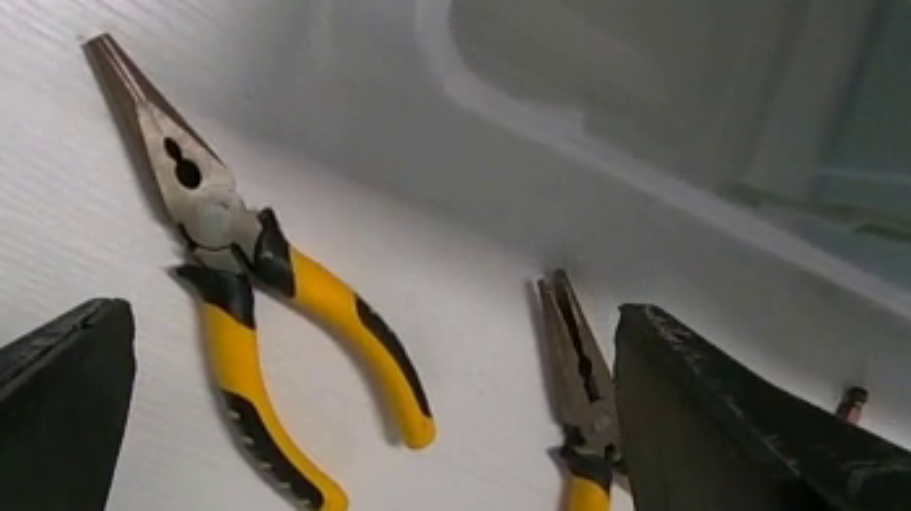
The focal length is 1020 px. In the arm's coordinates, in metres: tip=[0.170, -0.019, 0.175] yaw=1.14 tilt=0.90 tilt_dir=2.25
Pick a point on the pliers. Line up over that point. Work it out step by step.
Pliers: pixel (585, 392)
Going straight down, the gripper lands at: (110, 215)
Error right in the image ~ 0.163 m
Error up in the image ~ -0.072 m
Image right, in the arm's axes = (cos(yaw), sin(yaw)) = (cos(1.14), sin(1.14)) = (0.418, 0.909)
Image up, in the arm's axes = (-sin(yaw), cos(yaw)) = (-0.909, 0.418)
Move = error right * image right + error up * image up = 0.163 * (0.418, 0.909) + (-0.072) * (-0.909, 0.418) = (0.134, 0.118) m
Target = tip + move = (0.170, -0.019) + (0.134, 0.118) = (0.304, 0.099) m
Length of the move = sqrt(0.134**2 + 0.118**2) = 0.179 m
Lined up before moving (within 0.02 m)? 0.179 >= 0.02, so no
